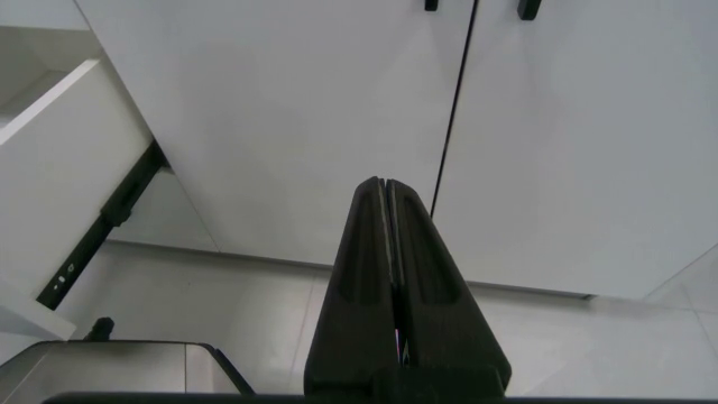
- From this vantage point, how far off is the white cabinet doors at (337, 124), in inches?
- 17.0 in
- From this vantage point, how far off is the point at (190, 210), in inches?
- 24.4 in
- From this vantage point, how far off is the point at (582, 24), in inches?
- 12.3 in
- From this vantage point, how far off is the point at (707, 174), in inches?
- 16.7 in
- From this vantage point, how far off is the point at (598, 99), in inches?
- 14.4 in
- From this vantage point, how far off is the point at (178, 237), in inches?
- 27.5 in
